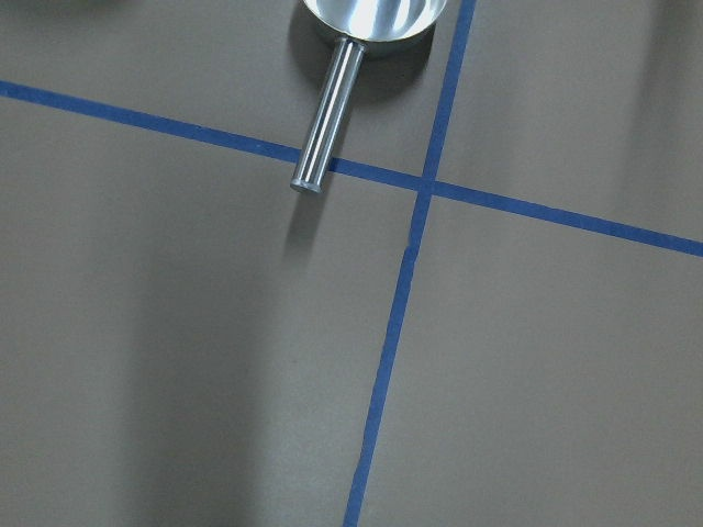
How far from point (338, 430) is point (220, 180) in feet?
0.623

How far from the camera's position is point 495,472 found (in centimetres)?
35.7

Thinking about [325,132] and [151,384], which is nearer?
[325,132]

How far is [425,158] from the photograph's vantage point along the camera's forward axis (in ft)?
1.153

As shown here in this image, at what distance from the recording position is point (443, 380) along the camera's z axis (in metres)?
0.354

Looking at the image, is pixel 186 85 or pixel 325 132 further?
pixel 186 85

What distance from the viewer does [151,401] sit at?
343mm

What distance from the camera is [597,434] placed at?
361mm

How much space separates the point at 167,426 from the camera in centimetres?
34.4

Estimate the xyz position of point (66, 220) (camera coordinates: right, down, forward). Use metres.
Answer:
(-0.191, -0.028, 0.339)

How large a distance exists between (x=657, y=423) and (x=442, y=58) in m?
0.301

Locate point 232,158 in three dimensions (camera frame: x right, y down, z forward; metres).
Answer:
(-0.082, -0.070, 0.344)

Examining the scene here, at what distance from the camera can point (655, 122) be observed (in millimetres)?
361

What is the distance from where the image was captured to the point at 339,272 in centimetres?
35.0

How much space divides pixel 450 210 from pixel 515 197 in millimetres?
47

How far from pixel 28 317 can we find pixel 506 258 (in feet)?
1.075

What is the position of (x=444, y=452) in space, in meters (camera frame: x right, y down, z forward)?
(0.064, 0.134, 0.355)

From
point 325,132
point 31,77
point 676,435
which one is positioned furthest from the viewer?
point 676,435

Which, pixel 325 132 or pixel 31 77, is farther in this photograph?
pixel 31 77

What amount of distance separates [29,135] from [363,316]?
25.4cm

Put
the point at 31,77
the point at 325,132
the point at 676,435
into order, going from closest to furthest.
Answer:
the point at 325,132
the point at 31,77
the point at 676,435

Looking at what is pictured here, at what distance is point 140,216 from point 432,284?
0.204 m

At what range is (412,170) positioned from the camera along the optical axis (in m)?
0.351
